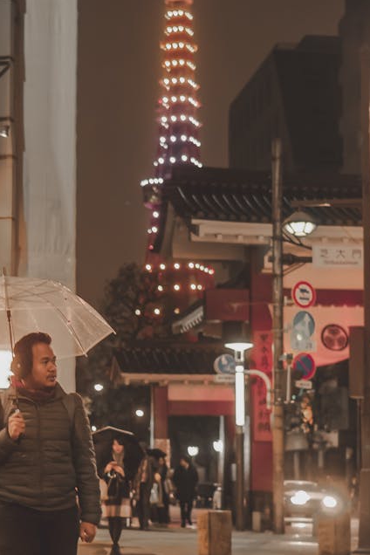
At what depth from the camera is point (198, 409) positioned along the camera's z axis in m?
41.2

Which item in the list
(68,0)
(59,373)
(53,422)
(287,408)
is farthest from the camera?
(287,408)

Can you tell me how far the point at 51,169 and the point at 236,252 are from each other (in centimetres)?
559

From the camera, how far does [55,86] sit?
3438cm

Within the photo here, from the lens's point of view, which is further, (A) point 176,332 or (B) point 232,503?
(A) point 176,332

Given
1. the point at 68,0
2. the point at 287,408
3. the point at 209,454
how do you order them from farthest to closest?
the point at 209,454, the point at 287,408, the point at 68,0

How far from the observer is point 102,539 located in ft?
81.6

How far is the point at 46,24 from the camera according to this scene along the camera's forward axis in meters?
34.4

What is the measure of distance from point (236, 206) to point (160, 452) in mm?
7030

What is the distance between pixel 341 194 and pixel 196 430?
133 feet

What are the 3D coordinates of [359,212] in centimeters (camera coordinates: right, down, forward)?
(477, -177, 3389)

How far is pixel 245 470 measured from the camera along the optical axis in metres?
31.2

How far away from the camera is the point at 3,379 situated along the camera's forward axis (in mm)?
20811

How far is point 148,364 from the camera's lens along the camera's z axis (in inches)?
1526

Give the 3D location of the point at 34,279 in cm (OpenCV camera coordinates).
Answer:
(-141, 2, 1149)

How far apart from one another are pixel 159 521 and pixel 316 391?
27.6 metres

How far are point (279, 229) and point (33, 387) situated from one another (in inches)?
821

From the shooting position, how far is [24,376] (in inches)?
289

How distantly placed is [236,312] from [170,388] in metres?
10.1

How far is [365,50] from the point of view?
79.2 ft

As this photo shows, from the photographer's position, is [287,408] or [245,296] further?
[287,408]

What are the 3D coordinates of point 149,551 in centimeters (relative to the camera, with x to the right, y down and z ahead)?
(-63, 486, 2183)

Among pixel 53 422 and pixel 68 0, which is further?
pixel 68 0
